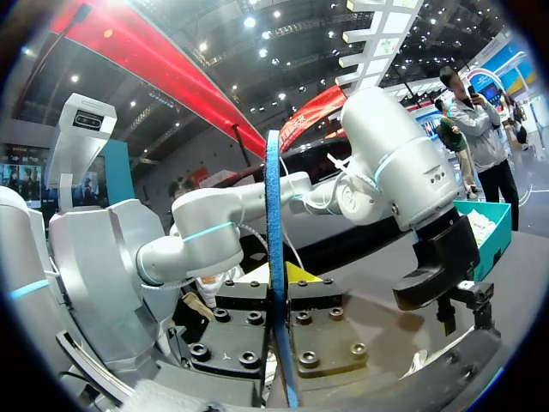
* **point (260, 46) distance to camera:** 392cm
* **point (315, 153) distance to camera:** 260cm
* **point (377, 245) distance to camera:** 243cm
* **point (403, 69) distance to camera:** 473cm
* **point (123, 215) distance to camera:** 38cm
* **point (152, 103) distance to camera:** 413cm
